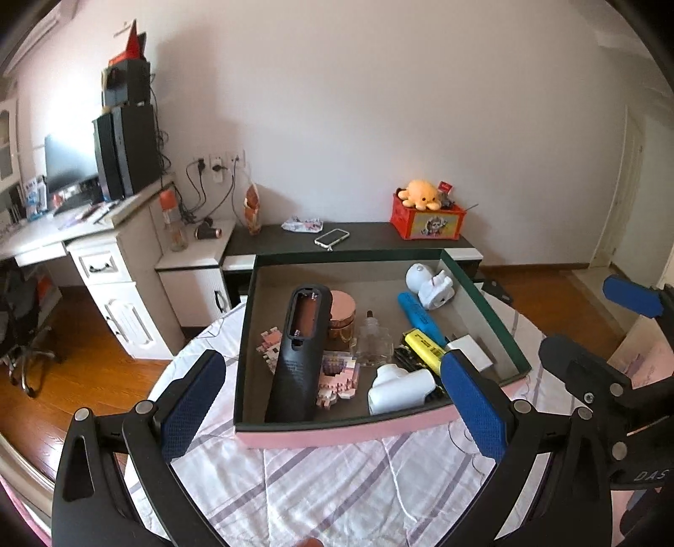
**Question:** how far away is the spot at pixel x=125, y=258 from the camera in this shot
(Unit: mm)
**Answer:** 681 millimeters

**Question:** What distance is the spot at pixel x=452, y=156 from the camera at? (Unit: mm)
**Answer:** 1152 millimeters

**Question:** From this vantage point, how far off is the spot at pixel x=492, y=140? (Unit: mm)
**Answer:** 1102 millimeters

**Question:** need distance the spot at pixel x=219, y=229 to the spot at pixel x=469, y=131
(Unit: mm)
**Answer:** 1351 millimeters

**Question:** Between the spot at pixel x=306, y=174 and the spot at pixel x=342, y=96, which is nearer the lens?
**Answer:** The spot at pixel x=342, y=96

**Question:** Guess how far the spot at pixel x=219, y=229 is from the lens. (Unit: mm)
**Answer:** 1065 millimeters

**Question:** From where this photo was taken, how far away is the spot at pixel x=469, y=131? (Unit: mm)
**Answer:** 1070 millimeters

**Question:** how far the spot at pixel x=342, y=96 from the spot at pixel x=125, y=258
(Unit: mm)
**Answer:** 1080 millimeters

